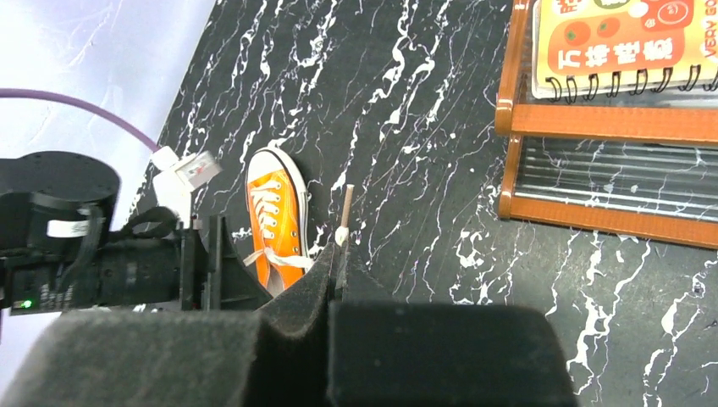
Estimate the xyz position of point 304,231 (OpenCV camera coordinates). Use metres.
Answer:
(-0.072, 0.032, 0.480)

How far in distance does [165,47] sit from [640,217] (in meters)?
0.749

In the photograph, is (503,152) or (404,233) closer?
(503,152)

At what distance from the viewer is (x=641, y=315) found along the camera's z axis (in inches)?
13.20

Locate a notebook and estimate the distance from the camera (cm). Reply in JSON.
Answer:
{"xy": [627, 38], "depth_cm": 22.9}

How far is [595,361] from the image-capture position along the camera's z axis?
343 millimetres

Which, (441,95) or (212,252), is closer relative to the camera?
(212,252)

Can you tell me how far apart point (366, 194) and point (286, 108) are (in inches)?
7.55

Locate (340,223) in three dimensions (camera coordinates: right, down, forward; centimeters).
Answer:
(-2.4, 2.1, 47.7)

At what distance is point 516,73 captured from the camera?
0.247 metres

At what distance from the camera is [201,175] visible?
34.0cm

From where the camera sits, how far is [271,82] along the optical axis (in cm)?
56.9

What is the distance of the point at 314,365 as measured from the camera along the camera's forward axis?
61 mm

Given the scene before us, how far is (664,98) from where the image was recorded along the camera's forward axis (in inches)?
8.79

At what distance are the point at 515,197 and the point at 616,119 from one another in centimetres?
15.3

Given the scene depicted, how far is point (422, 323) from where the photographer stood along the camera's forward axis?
0.033m

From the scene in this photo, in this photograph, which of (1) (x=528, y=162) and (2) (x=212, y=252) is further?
(1) (x=528, y=162)

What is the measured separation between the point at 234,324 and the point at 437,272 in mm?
401
